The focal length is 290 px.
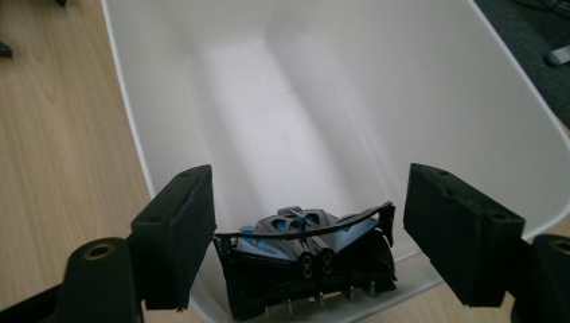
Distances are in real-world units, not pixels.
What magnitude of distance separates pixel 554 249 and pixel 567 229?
12.33 inches

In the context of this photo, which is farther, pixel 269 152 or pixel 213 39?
pixel 213 39

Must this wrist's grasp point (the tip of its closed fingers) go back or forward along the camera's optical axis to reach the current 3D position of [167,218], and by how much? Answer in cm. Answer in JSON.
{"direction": "back", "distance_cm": 4.6}

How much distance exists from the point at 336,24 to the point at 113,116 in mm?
228

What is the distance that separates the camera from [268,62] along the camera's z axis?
30.7 centimetres

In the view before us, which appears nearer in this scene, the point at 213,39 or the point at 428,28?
the point at 428,28

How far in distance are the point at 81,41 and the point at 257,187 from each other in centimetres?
23.7

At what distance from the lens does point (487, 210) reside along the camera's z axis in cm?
6.8

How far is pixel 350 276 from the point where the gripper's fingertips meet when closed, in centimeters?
5.0

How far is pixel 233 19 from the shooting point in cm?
29.4

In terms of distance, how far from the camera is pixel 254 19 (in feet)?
0.990

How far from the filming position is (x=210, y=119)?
27.8 centimetres

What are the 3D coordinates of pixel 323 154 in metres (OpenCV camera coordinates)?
(0.037, -0.007, 0.280)

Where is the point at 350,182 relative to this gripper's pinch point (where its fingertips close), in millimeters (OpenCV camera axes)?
(52, 13, 161)

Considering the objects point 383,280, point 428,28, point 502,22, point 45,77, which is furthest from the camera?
point 502,22

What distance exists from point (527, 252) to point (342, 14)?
262 millimetres

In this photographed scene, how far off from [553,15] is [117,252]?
6.628 feet

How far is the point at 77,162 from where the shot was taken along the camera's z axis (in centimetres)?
24.8

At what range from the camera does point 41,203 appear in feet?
0.766

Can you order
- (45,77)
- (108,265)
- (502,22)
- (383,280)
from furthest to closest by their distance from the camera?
1. (502,22)
2. (45,77)
3. (383,280)
4. (108,265)

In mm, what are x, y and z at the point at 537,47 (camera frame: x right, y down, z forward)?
(1148, -516, 1320)

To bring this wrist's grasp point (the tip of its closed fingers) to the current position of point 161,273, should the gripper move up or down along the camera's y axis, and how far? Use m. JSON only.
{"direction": "down", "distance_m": 0.019}

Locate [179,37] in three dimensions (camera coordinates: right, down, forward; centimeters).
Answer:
(-9.9, -11.7, 27.3)

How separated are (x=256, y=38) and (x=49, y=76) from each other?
205mm

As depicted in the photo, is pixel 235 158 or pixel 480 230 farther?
pixel 235 158

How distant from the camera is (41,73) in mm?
279

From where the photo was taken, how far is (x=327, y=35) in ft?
0.983
